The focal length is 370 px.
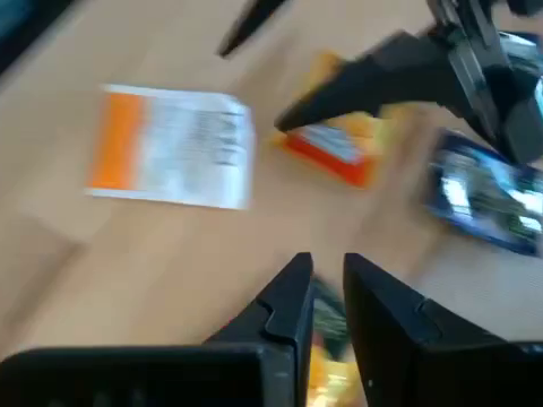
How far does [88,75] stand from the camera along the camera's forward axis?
214 millimetres

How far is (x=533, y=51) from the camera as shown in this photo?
25.1 centimetres

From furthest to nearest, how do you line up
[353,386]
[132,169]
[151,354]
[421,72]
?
[132,169], [353,386], [421,72], [151,354]

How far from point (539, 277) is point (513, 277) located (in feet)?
0.057

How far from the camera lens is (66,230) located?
19.0cm

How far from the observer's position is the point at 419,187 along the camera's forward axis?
21.4cm

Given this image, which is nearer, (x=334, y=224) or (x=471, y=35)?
(x=471, y=35)

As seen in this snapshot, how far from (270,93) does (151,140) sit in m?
0.075

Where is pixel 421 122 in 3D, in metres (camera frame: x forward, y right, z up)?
(0.226, 0.095, 0.051)

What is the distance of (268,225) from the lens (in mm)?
200

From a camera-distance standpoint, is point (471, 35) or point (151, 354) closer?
point (151, 354)

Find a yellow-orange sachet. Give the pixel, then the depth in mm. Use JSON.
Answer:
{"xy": [320, 339], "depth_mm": 185}

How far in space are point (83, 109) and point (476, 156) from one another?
23.0 cm

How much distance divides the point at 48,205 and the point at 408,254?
0.630 ft

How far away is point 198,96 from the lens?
0.217 m

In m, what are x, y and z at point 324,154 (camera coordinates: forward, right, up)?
(0.211, 0.031, 0.028)

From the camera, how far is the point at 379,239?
0.665ft

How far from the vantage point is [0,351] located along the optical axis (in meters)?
0.173
